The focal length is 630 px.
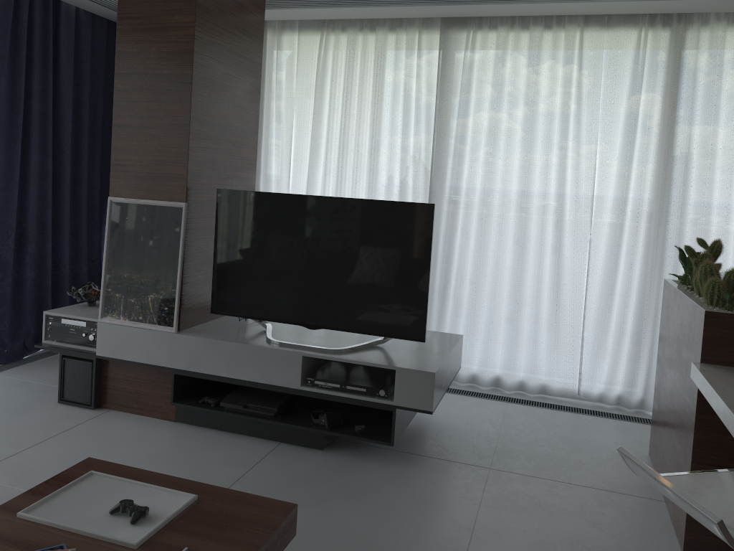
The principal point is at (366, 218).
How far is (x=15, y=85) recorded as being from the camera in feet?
14.1

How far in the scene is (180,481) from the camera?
2.10 m

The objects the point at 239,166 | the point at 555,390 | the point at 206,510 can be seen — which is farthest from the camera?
the point at 555,390

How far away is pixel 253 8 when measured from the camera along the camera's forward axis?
395 centimetres

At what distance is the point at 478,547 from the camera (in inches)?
95.7

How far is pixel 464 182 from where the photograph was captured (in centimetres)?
448

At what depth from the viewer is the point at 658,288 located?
4103 millimetres

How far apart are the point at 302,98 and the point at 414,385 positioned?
2577mm

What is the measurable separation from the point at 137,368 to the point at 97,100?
2484 millimetres

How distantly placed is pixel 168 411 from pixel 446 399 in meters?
1.75

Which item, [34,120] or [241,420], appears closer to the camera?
[241,420]

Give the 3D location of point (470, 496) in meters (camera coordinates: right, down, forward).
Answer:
(0.46, 1.24, 2.84)

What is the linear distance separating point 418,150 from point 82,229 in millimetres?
2685

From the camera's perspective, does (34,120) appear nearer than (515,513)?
No

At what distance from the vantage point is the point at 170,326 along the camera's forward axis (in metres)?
3.41

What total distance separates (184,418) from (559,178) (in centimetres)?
276

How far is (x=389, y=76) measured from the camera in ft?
15.3

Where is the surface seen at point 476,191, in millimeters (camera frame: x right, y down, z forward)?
(770, -190, 4457)

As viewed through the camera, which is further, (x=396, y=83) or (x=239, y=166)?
(x=396, y=83)

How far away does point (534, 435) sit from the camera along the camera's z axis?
3.62 m

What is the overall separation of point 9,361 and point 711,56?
16.5ft

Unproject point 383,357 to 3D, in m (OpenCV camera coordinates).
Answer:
(0.08, 0.70, 3.18)

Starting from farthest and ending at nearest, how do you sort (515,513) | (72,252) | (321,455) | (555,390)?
(72,252) → (555,390) → (321,455) → (515,513)
